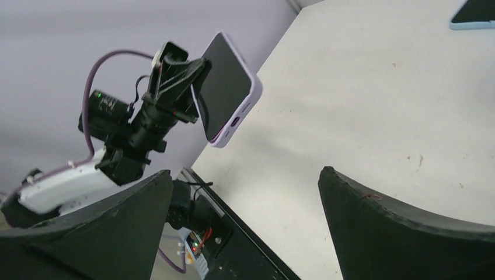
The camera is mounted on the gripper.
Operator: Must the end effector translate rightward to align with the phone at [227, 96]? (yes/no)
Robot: No.
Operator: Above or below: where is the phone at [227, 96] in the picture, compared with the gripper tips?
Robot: Above.
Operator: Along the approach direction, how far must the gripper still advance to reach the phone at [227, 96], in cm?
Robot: 10.0 centimetres.
